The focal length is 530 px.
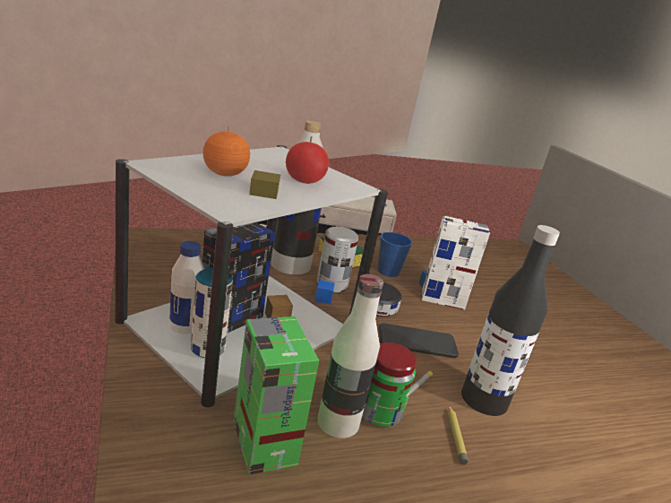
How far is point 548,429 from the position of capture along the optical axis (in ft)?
2.688

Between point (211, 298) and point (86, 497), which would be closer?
point (211, 298)

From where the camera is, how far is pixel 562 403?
882mm

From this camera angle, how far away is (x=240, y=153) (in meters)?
0.751

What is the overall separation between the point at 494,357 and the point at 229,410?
1.278 feet

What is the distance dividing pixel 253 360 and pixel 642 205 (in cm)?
98.7

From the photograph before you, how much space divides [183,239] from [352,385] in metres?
0.634

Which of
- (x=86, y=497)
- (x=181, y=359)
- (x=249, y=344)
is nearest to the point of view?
(x=249, y=344)

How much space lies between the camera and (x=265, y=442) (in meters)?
0.630

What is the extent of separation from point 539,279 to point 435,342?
0.904 ft

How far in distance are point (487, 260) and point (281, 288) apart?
1.960 feet

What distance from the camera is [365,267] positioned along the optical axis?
0.897 m

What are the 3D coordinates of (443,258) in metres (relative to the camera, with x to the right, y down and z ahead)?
(0.217, 0.014, 1.072)

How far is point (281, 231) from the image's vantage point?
1.089m

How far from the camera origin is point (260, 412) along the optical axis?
605 mm

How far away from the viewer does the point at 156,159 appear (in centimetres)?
79.3

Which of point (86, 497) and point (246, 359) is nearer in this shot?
point (246, 359)

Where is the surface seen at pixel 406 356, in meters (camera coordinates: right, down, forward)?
(0.099, 0.146, 0.744)

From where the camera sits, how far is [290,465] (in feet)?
2.184

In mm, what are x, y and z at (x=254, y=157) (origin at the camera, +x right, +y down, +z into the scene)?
(-135, -157, 890)

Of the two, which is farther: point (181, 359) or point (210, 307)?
point (181, 359)

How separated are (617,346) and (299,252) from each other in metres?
0.681

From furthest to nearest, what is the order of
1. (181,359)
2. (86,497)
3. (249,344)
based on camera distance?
(86,497), (181,359), (249,344)
